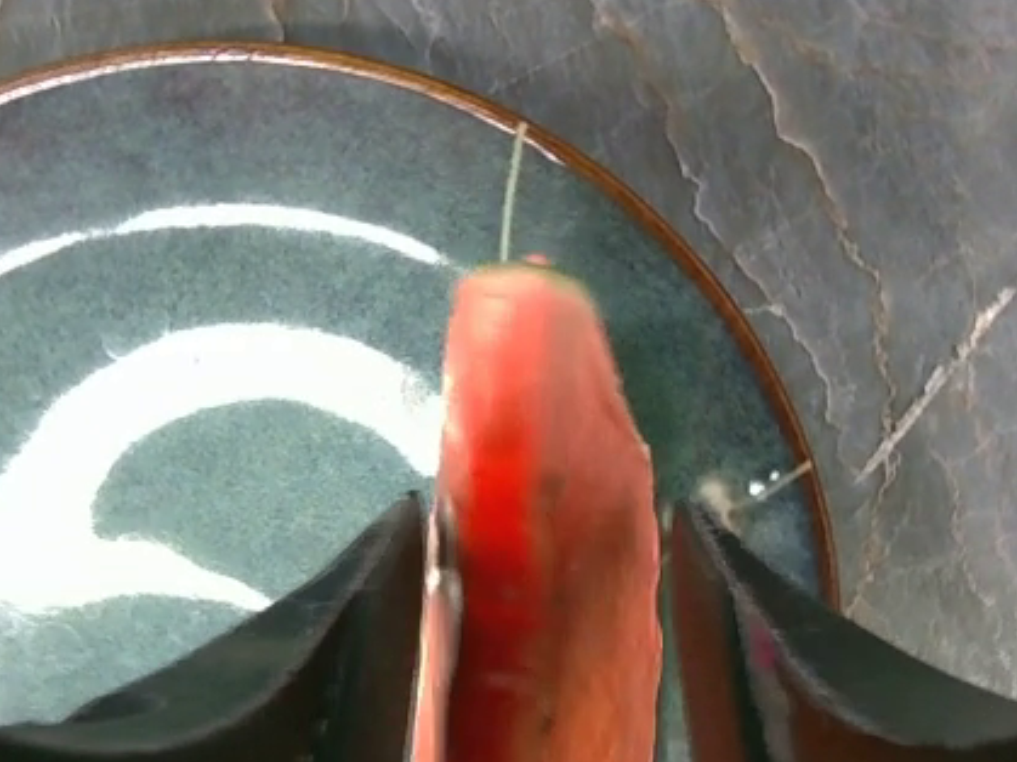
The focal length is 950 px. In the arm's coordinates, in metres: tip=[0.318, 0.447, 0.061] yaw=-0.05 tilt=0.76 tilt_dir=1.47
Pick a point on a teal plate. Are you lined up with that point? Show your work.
Teal plate: at (156, 399)
Going straight down, the gripper lands at: (549, 530)
Offset right in the image ≈ -0.073 m
Offset up in the image ≈ 0.017 m
Image right, in the arm's axes = (cos(yaw), sin(yaw)) = (cos(-0.05), sin(-0.05)) = (0.999, -0.050)
Image up, in the arm's axes = (-sin(yaw), cos(yaw)) = (0.050, 0.999)
Move = offset right × image right + offset up × image up = -0.073 × (0.999, -0.050) + 0.017 × (0.050, 0.999) = (-0.072, 0.021) m
New position = tip + move = (0.318, 0.447) + (-0.072, 0.021) = (0.246, 0.468) m
Distance to move = √((-0.072)² + 0.021²) = 0.075 m
Lined up (within 0.02 m)? 0.075 ≥ 0.02, so no
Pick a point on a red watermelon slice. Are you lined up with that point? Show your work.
Red watermelon slice: at (530, 617)
Going straight down, the gripper lands at: (549, 530)
Offset right in the image ≈ -0.004 m
Offset up in the image ≈ -0.007 m
Image right, in the arm's axes = (cos(yaw), sin(yaw)) = (cos(-0.05), sin(-0.05)) = (0.999, -0.050)
Image up, in the arm's axes = (-sin(yaw), cos(yaw)) = (0.050, 0.999)
Move = offset right × image right + offset up × image up = -0.004 × (0.999, -0.050) + (-0.007) × (0.050, 0.999) = (-0.004, -0.007) m
New position = tip + move = (0.318, 0.447) + (-0.004, -0.007) = (0.314, 0.440) m
Distance to move = √((-0.004)² + (-0.007)²) = 0.008 m
Lined up (within 0.02 m)? 0.008 < 0.02, so yes
